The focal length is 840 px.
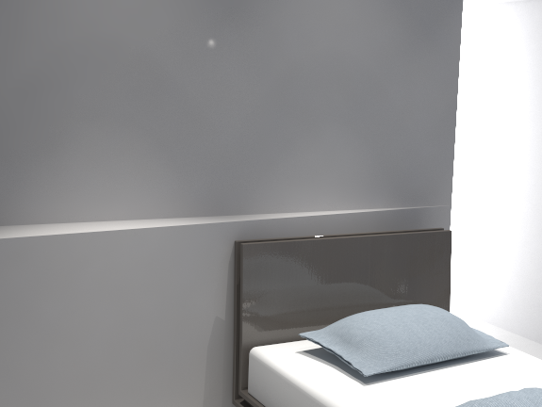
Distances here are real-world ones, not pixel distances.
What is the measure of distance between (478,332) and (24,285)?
175 centimetres

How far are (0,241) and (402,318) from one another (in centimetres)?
147

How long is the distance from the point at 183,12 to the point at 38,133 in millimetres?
718

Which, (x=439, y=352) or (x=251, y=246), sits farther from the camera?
(x=251, y=246)

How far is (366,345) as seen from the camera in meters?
3.03

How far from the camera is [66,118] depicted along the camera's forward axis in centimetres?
314

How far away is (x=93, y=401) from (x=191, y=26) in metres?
1.46

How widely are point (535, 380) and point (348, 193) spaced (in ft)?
3.87

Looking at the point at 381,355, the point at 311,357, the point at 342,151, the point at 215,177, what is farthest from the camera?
the point at 342,151

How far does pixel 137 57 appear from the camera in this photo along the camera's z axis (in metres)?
3.22

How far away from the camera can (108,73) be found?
318cm

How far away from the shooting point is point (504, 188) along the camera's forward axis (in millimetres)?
5026

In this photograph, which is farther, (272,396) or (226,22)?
(226,22)

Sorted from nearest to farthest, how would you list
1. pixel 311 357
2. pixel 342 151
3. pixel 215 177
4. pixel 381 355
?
pixel 381 355
pixel 311 357
pixel 215 177
pixel 342 151

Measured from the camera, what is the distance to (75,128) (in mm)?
3161

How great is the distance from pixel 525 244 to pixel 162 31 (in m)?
2.69

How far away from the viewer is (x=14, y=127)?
307 centimetres

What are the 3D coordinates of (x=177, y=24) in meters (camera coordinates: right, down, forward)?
(-0.36, -0.69, 3.27)

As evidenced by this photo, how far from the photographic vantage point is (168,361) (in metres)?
3.27

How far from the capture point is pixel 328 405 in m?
2.75

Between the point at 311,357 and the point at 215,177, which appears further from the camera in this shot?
the point at 215,177

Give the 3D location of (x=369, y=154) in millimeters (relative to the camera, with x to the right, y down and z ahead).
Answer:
(441, -223, 3737)

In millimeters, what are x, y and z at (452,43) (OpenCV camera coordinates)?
(854, -751, 3856)
